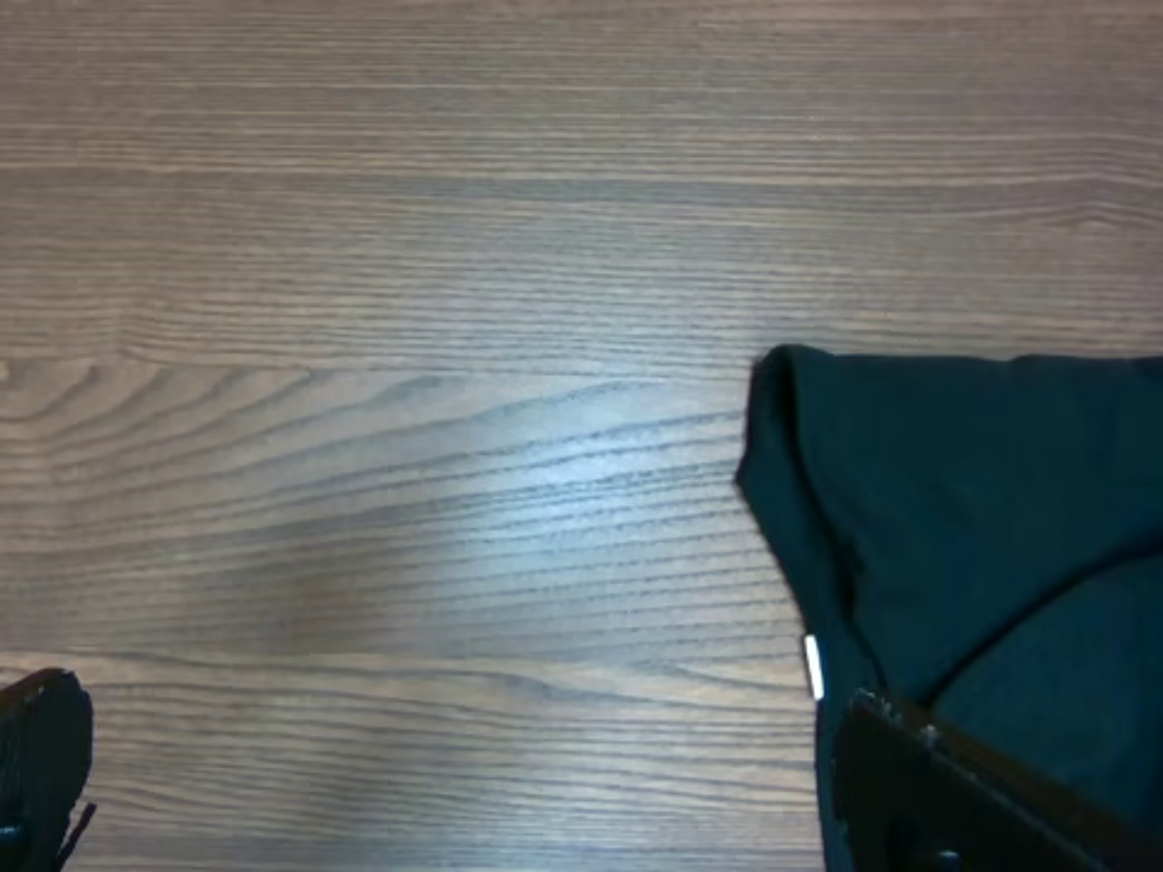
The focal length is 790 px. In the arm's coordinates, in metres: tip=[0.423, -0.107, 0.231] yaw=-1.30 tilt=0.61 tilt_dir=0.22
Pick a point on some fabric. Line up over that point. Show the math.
Fabric: at (994, 500)
Spot straight below the gripper: (444, 606)
Offset right in the image ≈ 0.225 m
Offset up in the image ≈ 0.045 m
Image right, in the arm's axes = (cos(yaw), sin(yaw)) = (cos(-1.30), sin(-1.30)) = (0.267, -0.964)
Image up, in the arm's axes = (-sin(yaw), cos(yaw)) = (0.964, 0.267)
Move = offset right × image right + offset up × image up = 0.225 × (0.267, -0.964) + 0.045 × (0.964, 0.267) = (0.103, -0.205) m
New position = tip + move = (0.423, -0.107) + (0.103, -0.205) = (0.526, -0.312) m
Distance to move = √(0.103² + (-0.205)²) = 0.229 m
Already lined up (within 0.02 m)? 0.229 ≥ 0.02, so no
